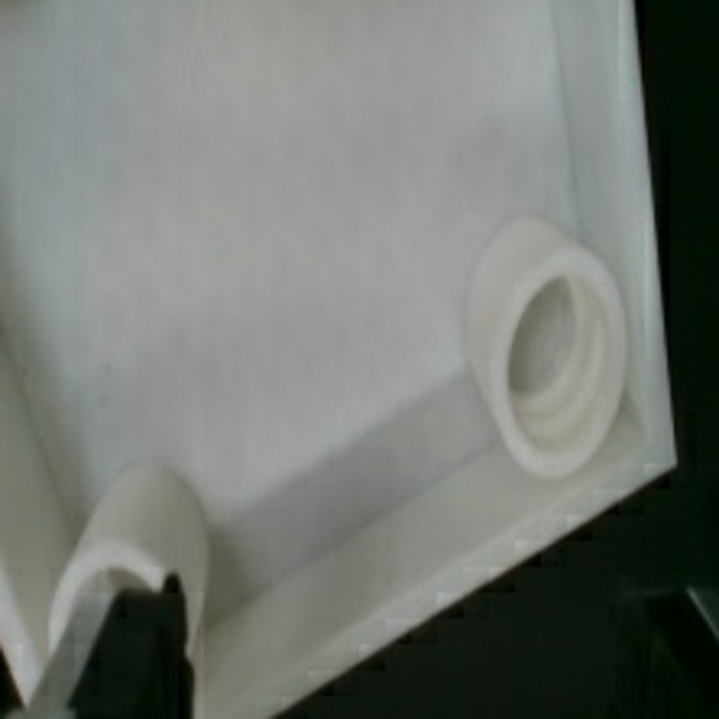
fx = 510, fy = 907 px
Input: 100 mm: is the point at (587, 348) farther than that from the camera? Return a boolean.
Output: True
Input: depth of the point at (390, 684)
(in mm) Tell me briefly.
Output: About 167 mm from the camera.
Input: Can you tell how far the point at (403, 40) is from the camera (mm)? Answer in a sentence.
Output: Its depth is about 132 mm.
Input: How far away from the viewer does the point at (1, 331) sit (mm)? Tell me briefly.
Output: Approximately 137 mm.
Input: Which of the point at (419, 244) and the point at (626, 56) is at the front, depth-wise? Answer in a sentence.
Output: That would be the point at (626, 56).
Input: From where this photo was taken, how far away is the point at (273, 646) (mm)? Answer in a sentence.
Output: The depth is 140 mm.
Input: For the log: distance between the point at (419, 244) and the point at (587, 348) (mm)? Tell me briefly.
Output: Around 47 mm, point to point.
